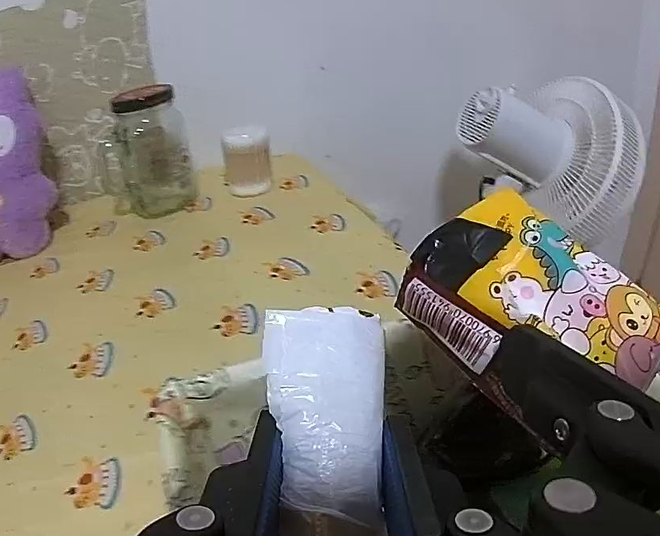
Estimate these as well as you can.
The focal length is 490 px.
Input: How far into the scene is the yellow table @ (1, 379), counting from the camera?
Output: Around 320 mm.
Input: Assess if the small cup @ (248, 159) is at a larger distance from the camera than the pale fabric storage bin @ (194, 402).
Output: Yes.
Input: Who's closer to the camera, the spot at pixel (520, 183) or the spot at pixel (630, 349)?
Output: Looks like the spot at pixel (630, 349).
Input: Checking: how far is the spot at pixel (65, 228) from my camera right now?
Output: Around 530 mm.
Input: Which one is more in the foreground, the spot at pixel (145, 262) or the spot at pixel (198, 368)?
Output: The nearer one is the spot at pixel (198, 368).
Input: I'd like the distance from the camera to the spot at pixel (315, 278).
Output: Close to 413 mm.
